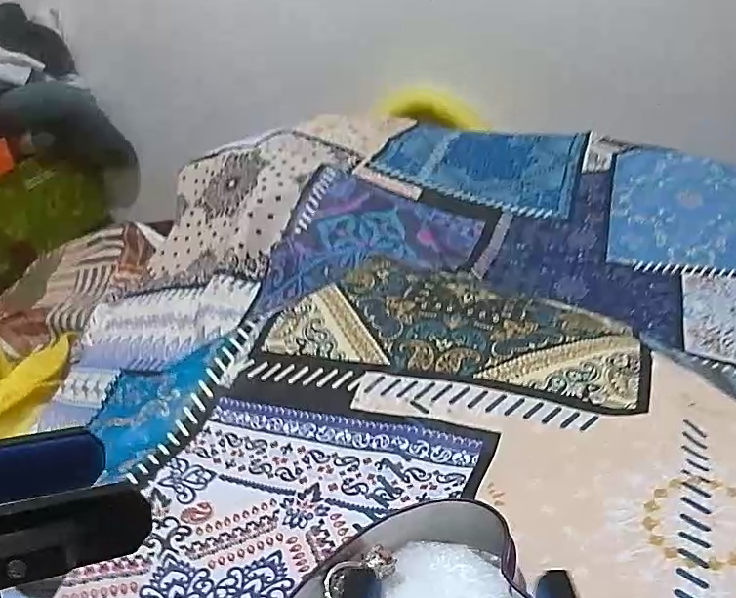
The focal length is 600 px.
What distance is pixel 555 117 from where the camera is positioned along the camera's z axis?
4.461ft

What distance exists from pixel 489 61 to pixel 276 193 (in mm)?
904

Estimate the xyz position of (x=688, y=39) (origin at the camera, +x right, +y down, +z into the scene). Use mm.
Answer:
(683, -636, 1149)

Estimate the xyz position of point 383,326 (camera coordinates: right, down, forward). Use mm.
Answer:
(9, 17, 378)

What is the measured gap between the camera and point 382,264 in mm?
441

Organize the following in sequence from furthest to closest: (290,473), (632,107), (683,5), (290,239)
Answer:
1. (632,107)
2. (683,5)
3. (290,239)
4. (290,473)

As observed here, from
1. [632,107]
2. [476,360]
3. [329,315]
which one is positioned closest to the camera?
[476,360]

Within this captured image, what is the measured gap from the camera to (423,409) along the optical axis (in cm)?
31.9

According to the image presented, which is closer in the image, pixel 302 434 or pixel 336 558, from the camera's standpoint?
pixel 336 558

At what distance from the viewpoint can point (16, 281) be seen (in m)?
1.200

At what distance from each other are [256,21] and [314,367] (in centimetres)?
135.8

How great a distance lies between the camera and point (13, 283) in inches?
47.24

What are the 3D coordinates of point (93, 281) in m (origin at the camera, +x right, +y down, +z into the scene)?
(-0.515, -0.056, 1.057)

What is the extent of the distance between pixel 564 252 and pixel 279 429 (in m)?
0.419

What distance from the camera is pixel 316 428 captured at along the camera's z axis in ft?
1.070

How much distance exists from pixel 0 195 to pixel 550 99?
4.634 ft

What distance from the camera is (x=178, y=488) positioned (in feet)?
0.991

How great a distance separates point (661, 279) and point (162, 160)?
60.66 inches

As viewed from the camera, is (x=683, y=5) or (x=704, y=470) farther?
(x=683, y=5)

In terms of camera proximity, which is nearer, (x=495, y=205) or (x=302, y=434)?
(x=302, y=434)

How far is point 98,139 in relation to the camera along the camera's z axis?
1.625 metres

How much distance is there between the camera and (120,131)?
1.719m

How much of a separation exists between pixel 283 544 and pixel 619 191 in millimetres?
590
